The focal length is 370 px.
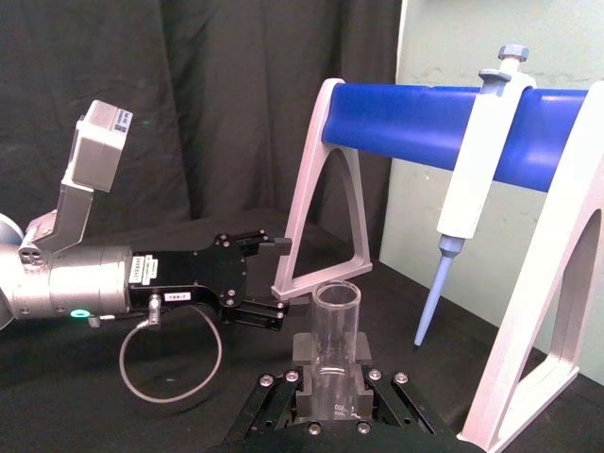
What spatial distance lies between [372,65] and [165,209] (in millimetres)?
545

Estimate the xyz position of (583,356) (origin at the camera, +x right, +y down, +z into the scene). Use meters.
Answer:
(0.513, 0.235, 0.670)

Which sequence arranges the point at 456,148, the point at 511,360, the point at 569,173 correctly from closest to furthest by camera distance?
the point at 569,173 < the point at 511,360 < the point at 456,148

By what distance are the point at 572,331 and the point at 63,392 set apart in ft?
1.577

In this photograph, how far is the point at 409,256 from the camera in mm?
987

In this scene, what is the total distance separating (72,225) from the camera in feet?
0.832

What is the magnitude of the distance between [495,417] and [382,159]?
2.396ft

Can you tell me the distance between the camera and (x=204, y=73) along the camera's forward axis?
696 mm

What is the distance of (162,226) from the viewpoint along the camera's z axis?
29.46 inches

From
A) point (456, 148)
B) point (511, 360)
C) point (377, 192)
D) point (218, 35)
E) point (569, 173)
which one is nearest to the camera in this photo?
point (569, 173)

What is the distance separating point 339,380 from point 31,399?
351 millimetres

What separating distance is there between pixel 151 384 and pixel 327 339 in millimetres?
298

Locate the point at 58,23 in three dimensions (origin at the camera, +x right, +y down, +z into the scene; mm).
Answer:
(-361, -305, 549)

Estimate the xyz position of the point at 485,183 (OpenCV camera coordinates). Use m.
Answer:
(0.134, -0.032, 0.268)

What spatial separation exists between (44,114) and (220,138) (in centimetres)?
29.8

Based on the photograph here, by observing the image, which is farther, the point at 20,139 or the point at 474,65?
the point at 474,65

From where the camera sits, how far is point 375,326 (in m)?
0.459

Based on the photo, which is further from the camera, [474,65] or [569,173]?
[474,65]

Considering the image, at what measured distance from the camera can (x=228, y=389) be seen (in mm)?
362

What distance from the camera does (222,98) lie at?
0.729 m

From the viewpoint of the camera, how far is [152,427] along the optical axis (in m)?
0.319

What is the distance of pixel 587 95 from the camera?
23.3 centimetres

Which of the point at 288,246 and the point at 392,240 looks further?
the point at 392,240
